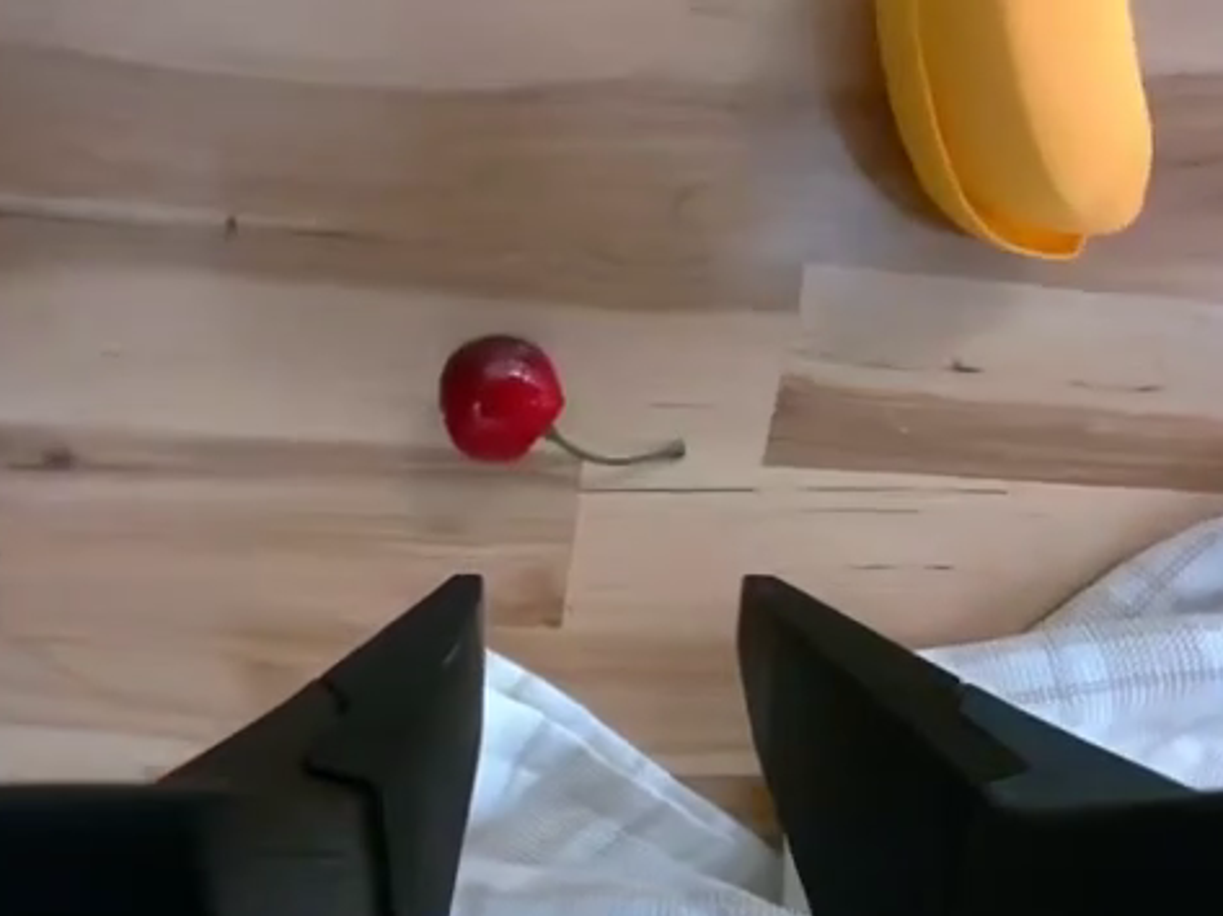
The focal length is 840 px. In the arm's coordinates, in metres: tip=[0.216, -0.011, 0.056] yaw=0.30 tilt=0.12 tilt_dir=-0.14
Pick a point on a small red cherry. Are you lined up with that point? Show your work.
Small red cherry: at (502, 402)
Going straight down, the gripper lands at: (561, 427)
Gap right in the picture ≈ -0.014 m
Gap up in the picture ≈ 0.010 m
Picture right, in the arm's axes = (cos(yaw), sin(yaw)) = (cos(0.30), sin(0.30)) = (0.955, 0.296)
Picture up, in the arm's axes = (-sin(yaw), cos(yaw)) = (-0.296, 0.955)
Move = gap right · picture right + gap up · picture up = -0.014 · (0.955, 0.296) + 0.010 · (-0.296, 0.955) = (-0.016, 0.005) m
Target = tip + move = (0.216, -0.011) + (-0.016, 0.005) = (0.200, -0.006) m
Distance to move = √((-0.016)² + 0.005²) = 0.017 m
Lined up (within 0.02 m)? 0.017 < 0.02, so yes
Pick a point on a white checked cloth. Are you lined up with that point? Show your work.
White checked cloth: at (1167, 622)
Going straight down, the gripper lands at: (561, 427)
Gap right in the picture ≈ 0.132 m
Gap up in the picture ≈ -0.042 m
Picture right, in the arm's axes = (cos(yaw), sin(yaw)) = (cos(0.30), sin(0.30)) = (0.955, 0.296)
Picture up, in the arm's axes = (-sin(yaw), cos(yaw)) = (-0.296, 0.955)
Move = gap right · picture right + gap up · picture up = 0.132 · (0.955, 0.296) + (-0.042) · (-0.296, 0.955) = (0.138, -0.001) m
Target = tip + move = (0.216, -0.011) + (0.138, -0.001) = (0.354, -0.012) m
Distance to move = √(0.138² + (-0.001)²) = 0.138 m
Lined up (within 0.02 m)? 0.138 ≥ 0.02, so no
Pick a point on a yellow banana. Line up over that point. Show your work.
Yellow banana: at (1017, 117)
Going straight down, the gripper lands at: (561, 427)
Gap right in the picture ≈ 0.069 m
Gap up in the picture ≈ 0.060 m
Picture right, in the arm's axes = (cos(yaw), sin(yaw)) = (cos(0.30), sin(0.30)) = (0.955, 0.296)
Picture up, in the arm's axes = (-sin(yaw), cos(yaw)) = (-0.296, 0.955)
Move = gap right · picture right + gap up · picture up = 0.069 · (0.955, 0.296) + 0.060 · (-0.296, 0.955) = (0.048, 0.078) m
Target = tip + move = (0.216, -0.011) + (0.048, 0.078) = (0.264, 0.067) m
Distance to move = √(0.048² + 0.078²) = 0.092 m
Lined up to begin with (within 0.02 m)? 0.092 ≥ 0.02, so no
